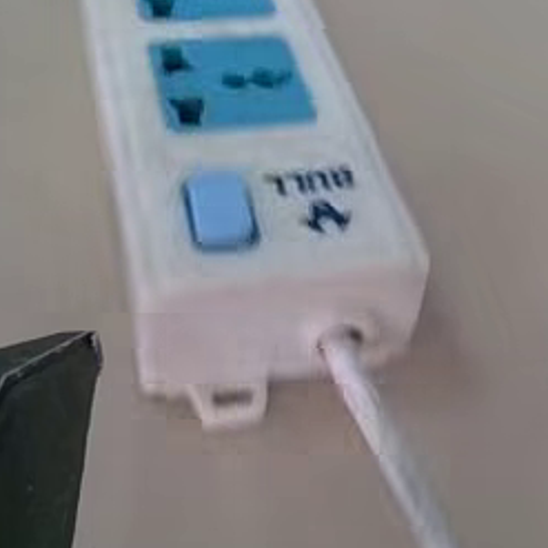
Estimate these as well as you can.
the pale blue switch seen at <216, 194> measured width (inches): 0.5
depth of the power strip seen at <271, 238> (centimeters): 16.6
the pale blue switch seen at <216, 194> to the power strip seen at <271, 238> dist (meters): 0.014
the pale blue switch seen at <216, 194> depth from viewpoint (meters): 0.169
